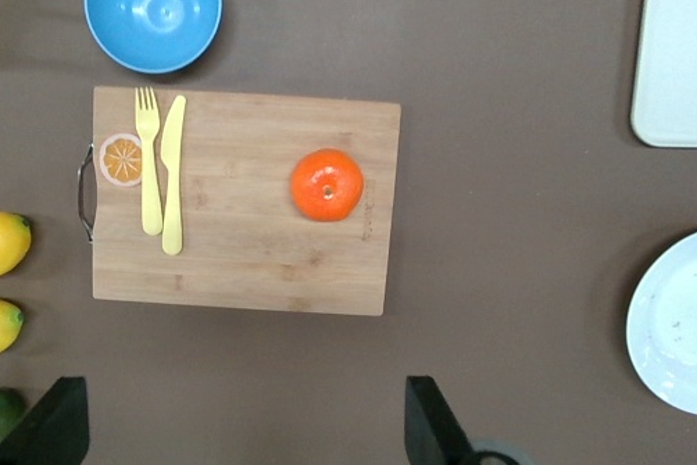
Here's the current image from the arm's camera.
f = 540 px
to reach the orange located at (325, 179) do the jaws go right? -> Yes
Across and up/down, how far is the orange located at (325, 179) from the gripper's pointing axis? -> 5.2 cm right; 3.5 cm up.
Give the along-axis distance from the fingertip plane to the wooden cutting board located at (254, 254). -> Approx. 43.2 cm.
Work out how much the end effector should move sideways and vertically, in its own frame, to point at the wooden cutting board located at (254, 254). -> 2.1 cm left; 5.3 cm down.
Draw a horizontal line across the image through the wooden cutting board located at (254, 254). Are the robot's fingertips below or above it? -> Below.
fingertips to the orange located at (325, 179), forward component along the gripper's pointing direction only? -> About 36.9 cm.
